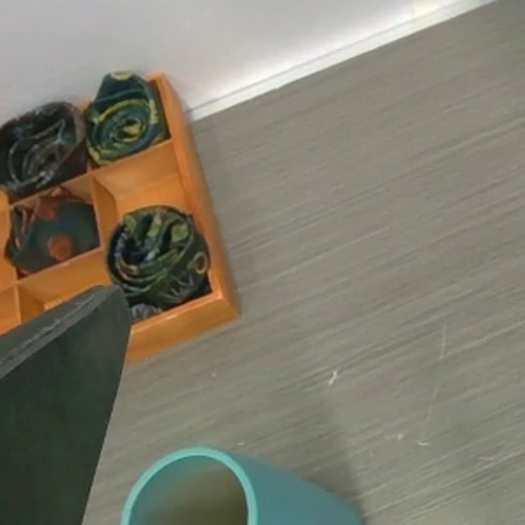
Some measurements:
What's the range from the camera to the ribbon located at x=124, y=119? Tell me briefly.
Depth: 0.703m.
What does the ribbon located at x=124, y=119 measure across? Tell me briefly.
0.072m wide.
